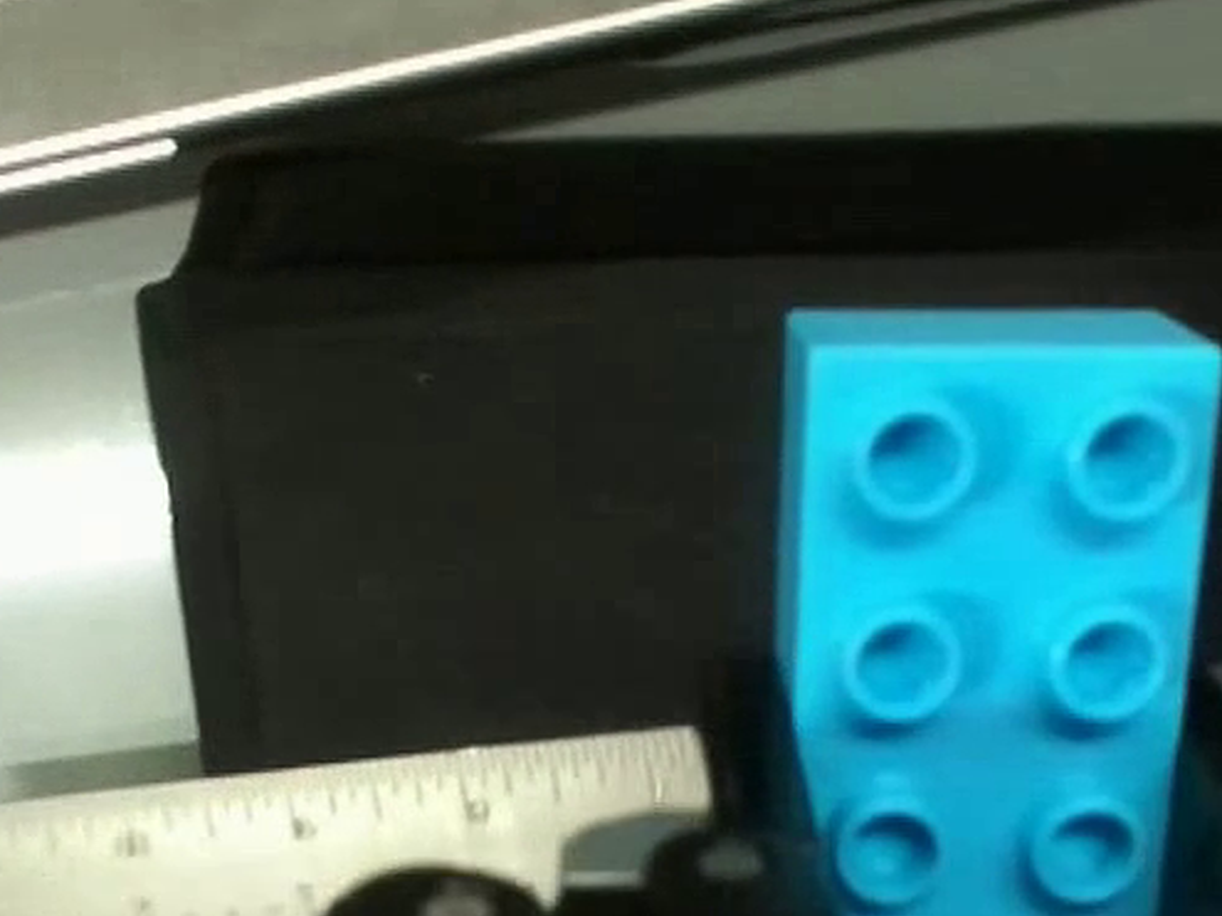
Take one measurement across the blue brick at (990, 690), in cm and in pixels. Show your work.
Real span ≈ 3.5 cm
Edge pixels: (786, 682), (1183, 698)
Span in pixels = √((1183 − 786)² + (698 − 682)²) = 397 px
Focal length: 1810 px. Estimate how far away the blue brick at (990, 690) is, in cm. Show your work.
Depth = focal length × real span / span in pixels = 1810 × 3.5 / 397 = 16.0 cm
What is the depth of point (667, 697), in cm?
25.8
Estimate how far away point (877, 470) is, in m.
0.154
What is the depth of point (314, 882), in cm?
24.3
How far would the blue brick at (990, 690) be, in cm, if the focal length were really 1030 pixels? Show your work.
Depth = focal length × real span / span in pixels = 1030 × 3.5 / 397 = 9.1 cm
